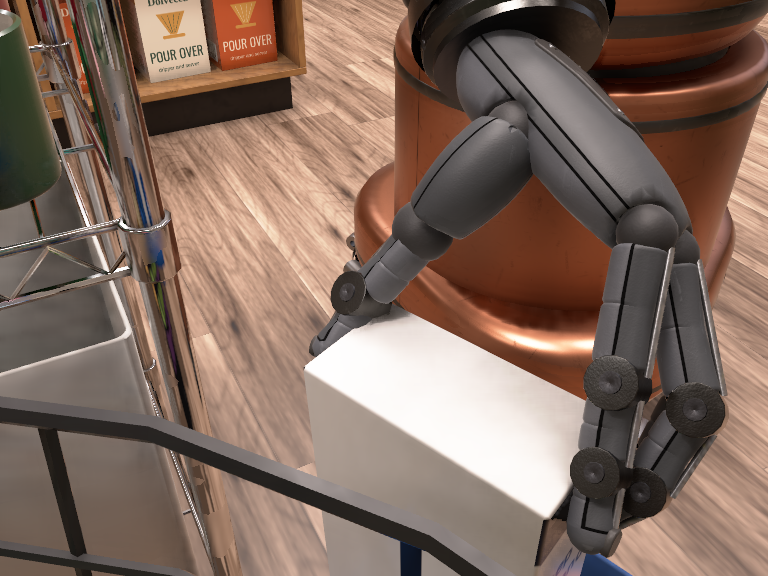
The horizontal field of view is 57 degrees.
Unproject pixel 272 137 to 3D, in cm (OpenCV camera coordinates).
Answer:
(-27.0, -36.5, 171.4)

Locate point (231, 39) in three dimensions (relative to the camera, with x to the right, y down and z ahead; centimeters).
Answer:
(-37.1, -60.5, 171.9)

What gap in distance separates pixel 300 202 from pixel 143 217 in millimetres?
1085

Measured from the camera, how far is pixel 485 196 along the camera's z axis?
0.194m

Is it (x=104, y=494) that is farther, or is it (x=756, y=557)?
(x=756, y=557)

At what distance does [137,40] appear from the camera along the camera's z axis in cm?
166.1

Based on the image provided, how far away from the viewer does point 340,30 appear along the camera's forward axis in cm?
241.1

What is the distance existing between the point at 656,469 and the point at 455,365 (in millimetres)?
59

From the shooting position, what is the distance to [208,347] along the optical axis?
1093 mm

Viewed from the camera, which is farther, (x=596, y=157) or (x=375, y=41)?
(x=375, y=41)

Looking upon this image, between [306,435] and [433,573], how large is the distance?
0.752 meters

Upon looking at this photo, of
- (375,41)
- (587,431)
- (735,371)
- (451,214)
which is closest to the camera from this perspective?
(587,431)

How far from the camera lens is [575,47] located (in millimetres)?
223

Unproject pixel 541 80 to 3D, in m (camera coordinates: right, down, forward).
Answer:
(0.043, -0.057, 0.193)

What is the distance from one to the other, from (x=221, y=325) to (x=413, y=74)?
582 millimetres

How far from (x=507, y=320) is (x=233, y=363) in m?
0.490

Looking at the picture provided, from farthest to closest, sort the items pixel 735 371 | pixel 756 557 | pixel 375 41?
pixel 375 41 → pixel 735 371 → pixel 756 557

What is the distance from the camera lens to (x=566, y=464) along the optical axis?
0.574 ft

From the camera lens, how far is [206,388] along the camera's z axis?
1021mm

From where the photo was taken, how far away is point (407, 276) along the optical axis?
0.213 m

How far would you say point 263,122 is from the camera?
1.786 metres

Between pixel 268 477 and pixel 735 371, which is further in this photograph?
pixel 735 371

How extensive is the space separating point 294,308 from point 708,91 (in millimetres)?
729
